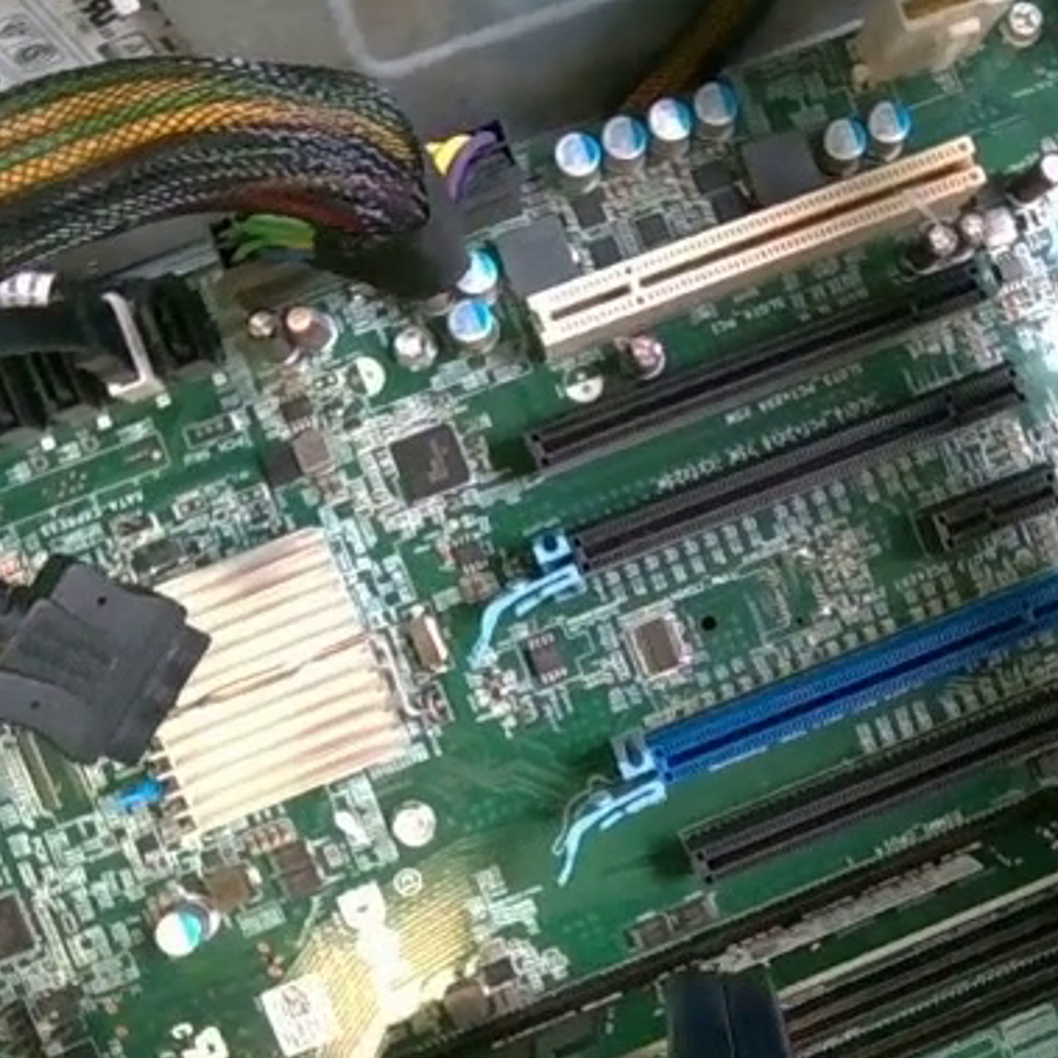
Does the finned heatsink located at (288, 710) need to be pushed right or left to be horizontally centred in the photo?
Right
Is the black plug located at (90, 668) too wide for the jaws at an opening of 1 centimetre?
Yes
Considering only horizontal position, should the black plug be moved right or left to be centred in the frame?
Right
